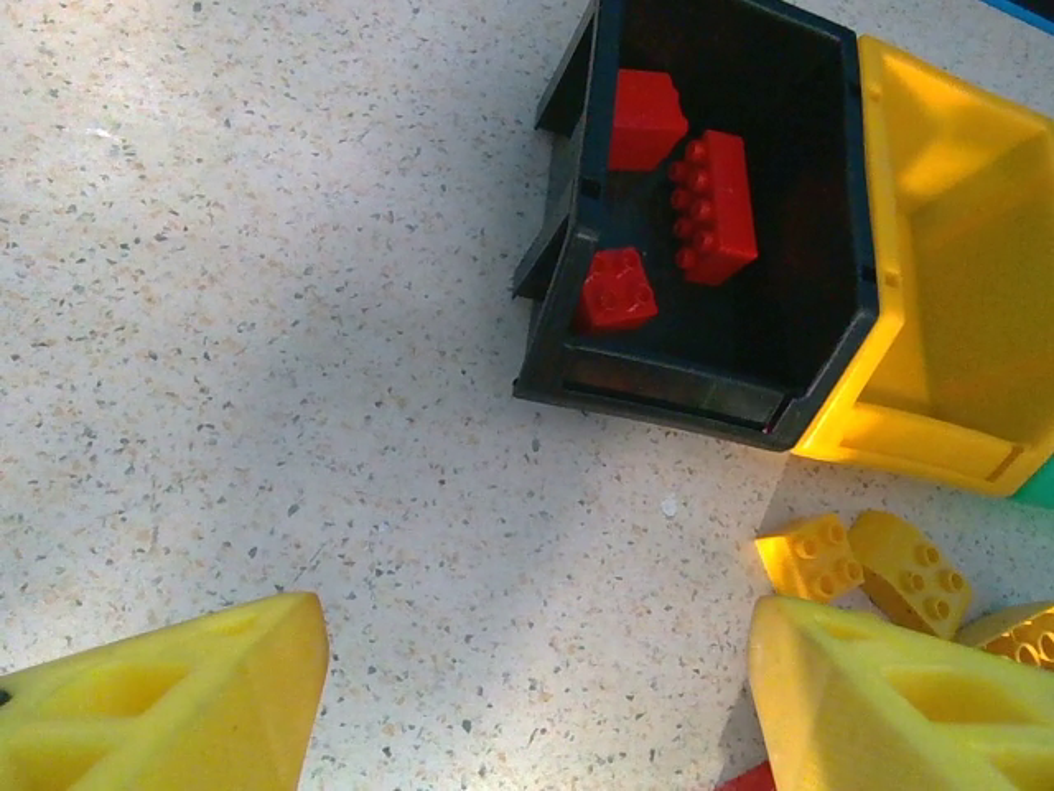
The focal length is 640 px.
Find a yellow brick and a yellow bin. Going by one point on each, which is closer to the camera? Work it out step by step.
Yellow brick: at (807, 559), depth ≈ 26.4 cm
Yellow bin: at (942, 396), depth ≈ 32.7 cm
Depths: 26.4 < 32.7
Closer to the camera: yellow brick
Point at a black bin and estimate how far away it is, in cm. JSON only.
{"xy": [704, 369], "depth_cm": 24.3}
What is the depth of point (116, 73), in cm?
25.0
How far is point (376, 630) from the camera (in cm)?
22.2
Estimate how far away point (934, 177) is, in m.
0.340
